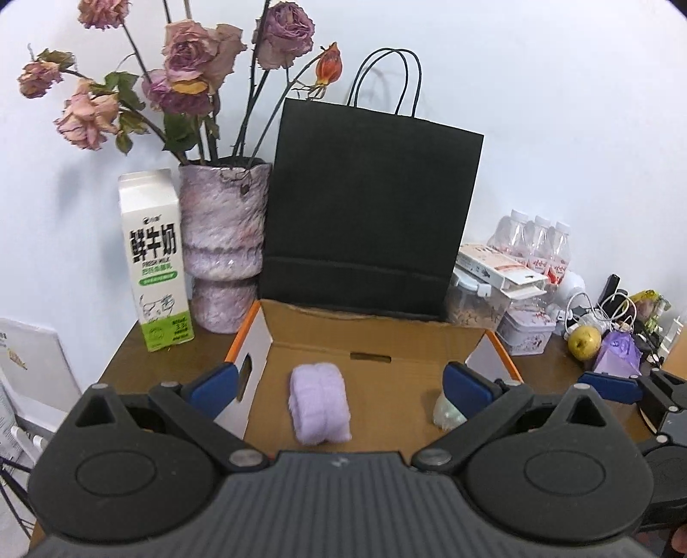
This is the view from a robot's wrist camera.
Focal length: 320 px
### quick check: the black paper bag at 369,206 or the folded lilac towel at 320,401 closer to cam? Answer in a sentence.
Measured from the camera, the closer of the black paper bag at 369,206 and the folded lilac towel at 320,401 is the folded lilac towel.

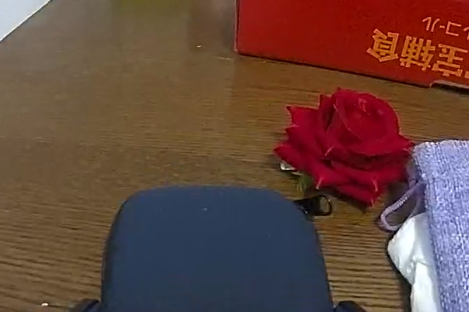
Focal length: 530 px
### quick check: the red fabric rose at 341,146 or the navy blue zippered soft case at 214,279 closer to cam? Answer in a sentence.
Measured from the camera, the closer of the red fabric rose at 341,146 and the navy blue zippered soft case at 214,279 is the navy blue zippered soft case.

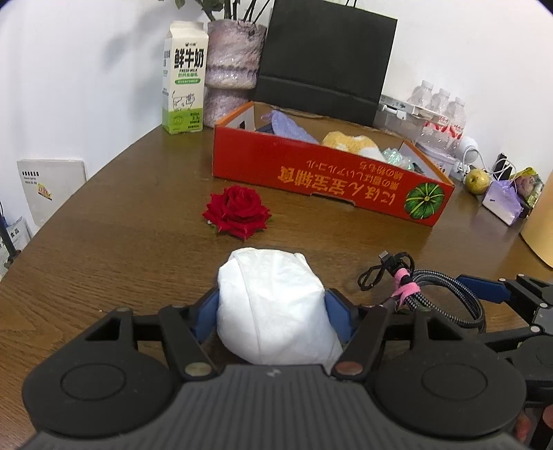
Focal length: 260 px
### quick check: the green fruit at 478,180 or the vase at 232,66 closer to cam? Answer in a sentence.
Measured from the camera, the closer of the green fruit at 478,180 and the vase at 232,66 is the vase.

